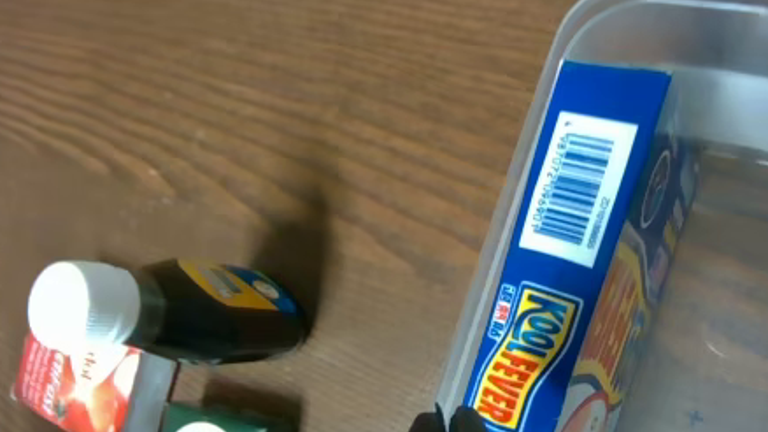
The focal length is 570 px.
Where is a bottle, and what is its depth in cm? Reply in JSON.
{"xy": [199, 311], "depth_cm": 21.7}
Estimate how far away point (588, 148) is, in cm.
13.0
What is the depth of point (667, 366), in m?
0.214
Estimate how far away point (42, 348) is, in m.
0.296
